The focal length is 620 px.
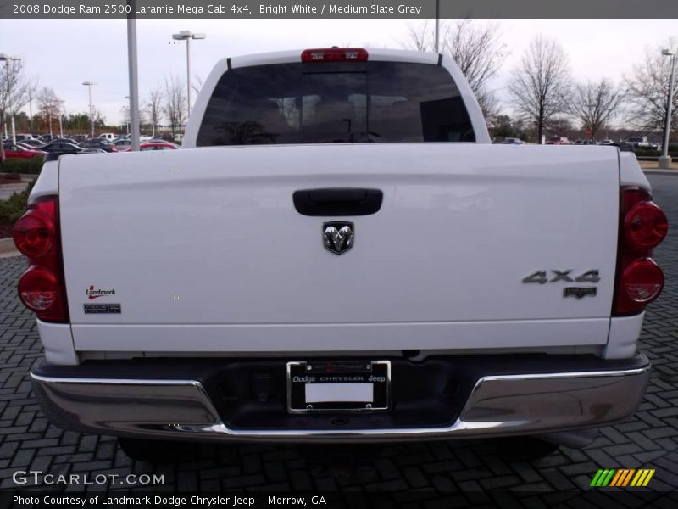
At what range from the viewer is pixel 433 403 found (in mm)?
2291

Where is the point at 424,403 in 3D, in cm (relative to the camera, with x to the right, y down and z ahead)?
(32, 55, 230)

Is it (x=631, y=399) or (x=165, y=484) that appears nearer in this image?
(x=631, y=399)

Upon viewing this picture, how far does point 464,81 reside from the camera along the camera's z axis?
13.6 feet

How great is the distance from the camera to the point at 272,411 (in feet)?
7.54

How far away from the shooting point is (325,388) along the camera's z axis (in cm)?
225

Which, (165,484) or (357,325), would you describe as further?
(165,484)

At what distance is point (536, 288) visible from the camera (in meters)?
2.19

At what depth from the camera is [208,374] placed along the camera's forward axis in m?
2.21

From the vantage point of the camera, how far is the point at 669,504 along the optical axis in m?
2.83

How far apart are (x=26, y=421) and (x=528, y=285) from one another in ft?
10.4

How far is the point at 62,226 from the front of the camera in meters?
2.18

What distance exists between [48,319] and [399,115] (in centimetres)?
243

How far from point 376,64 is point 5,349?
384 cm

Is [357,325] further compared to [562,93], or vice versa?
[562,93]

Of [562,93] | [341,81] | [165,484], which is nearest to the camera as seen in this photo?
[165,484]

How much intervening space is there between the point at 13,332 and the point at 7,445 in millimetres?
2465

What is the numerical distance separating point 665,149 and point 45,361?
4056 cm

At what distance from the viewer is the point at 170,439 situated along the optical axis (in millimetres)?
2254

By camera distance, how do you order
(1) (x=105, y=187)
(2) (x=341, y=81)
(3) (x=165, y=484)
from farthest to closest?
(2) (x=341, y=81)
(3) (x=165, y=484)
(1) (x=105, y=187)

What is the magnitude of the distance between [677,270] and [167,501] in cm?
752

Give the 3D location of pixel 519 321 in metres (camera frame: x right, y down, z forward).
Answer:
(0.65, 0.24, 2.21)

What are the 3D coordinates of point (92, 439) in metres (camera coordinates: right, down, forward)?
(-1.41, 1.06, 3.54)
